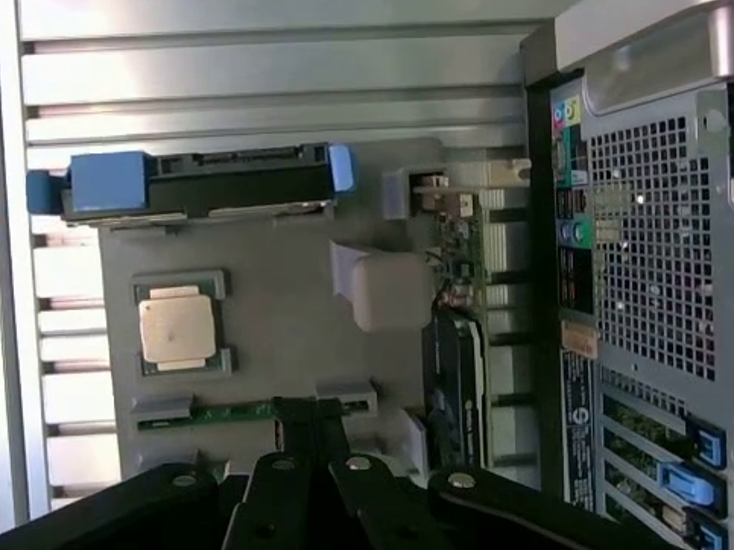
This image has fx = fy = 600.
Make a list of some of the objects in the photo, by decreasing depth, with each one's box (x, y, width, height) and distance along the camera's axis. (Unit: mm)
- green circuit board: [137, 400, 137, 30], 358 mm
- green circuit board: [436, 193, 49, 126], 315 mm

